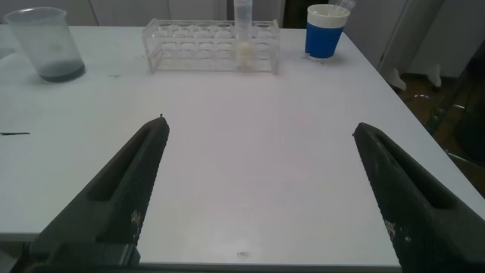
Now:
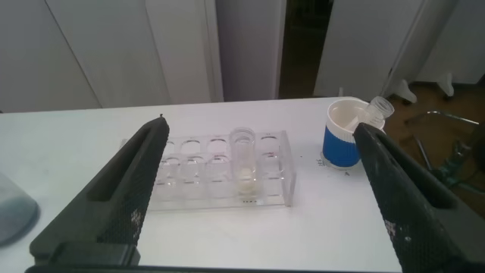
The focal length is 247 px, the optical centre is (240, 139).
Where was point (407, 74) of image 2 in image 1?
[398, 65]
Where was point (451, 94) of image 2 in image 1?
[438, 85]
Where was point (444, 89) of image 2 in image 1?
[432, 80]
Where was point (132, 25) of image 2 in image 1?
out of view
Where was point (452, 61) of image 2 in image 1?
[440, 55]
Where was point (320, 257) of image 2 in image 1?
[294, 96]
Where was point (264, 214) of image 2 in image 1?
[256, 77]
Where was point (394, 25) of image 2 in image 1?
[385, 12]
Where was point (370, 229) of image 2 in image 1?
[334, 87]
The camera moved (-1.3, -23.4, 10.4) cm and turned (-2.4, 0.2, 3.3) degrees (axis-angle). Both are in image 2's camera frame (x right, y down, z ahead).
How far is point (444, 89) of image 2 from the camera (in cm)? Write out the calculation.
In image 1: (432, 80)
Lens distortion: small
With the camera's turn undone = (432, 80) rotated by (2.4, -0.2, -3.3) degrees = (429, 58)
Parallax in y = 58 - 89 = -31 px
Pixels from centre = 58 - 139 = -81 px
Depth = (focal length · move down - pixels from centre · move ahead) / parallax = (247 · (-23.4) - (-81) · 10.4) / (-31) = (-5779.8 - (-842.4)) / (-31) = -4937.4 / (-31) = 159.3 cm
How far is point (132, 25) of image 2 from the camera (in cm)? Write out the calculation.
In image 1: out of view, so can't triangulate
Depth by eye ≈ 105.3 cm
